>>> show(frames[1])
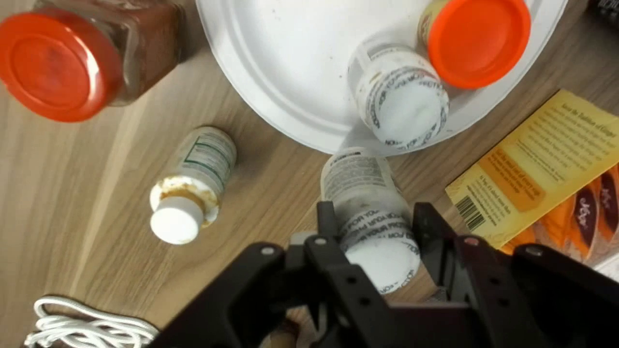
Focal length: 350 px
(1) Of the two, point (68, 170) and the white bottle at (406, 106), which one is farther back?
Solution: point (68, 170)
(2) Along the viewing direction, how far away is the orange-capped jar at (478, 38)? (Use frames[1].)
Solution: ~18.6 centimeters
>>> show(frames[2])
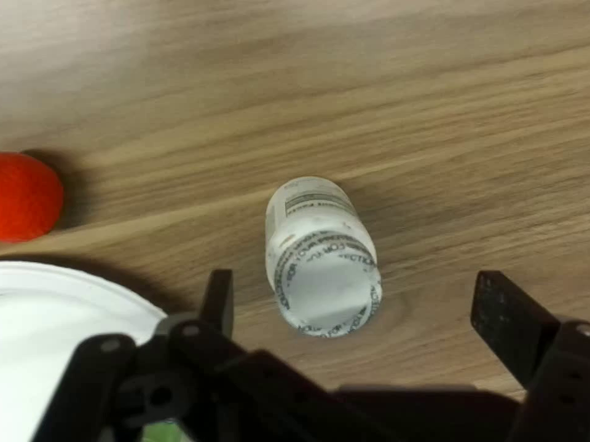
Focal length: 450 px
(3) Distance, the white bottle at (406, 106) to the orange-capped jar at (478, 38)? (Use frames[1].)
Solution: ~5.7 centimeters
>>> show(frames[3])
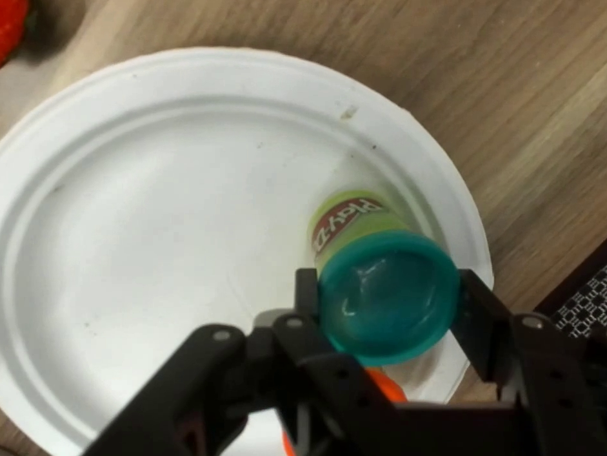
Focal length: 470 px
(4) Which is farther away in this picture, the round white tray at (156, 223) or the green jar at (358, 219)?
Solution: the round white tray
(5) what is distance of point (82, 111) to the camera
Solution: ~15.9 centimeters
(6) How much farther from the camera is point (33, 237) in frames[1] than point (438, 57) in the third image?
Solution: 14.8 centimeters
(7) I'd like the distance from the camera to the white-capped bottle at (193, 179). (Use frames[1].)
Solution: ~20.8 centimeters
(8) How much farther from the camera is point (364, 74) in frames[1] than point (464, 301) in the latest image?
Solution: 3.9 centimeters
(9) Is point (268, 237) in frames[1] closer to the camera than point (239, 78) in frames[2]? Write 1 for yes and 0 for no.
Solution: 0
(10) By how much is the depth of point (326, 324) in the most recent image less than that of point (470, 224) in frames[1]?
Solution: 10.1 centimeters
